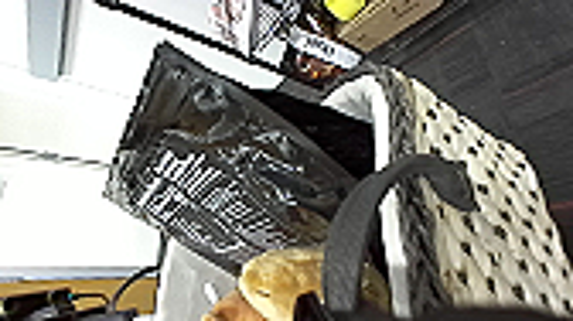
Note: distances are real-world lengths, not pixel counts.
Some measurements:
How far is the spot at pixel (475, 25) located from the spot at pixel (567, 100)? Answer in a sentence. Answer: It comes to 18.6 cm.
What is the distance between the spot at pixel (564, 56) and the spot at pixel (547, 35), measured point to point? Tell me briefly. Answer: About 3.9 cm.
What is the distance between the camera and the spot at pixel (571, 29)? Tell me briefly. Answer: Close to 38.8 cm.
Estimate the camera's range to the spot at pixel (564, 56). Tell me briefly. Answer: Roughly 39.0 cm.
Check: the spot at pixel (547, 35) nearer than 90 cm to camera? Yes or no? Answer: Yes
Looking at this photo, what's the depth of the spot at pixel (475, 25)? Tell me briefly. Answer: Roughly 48.7 cm.
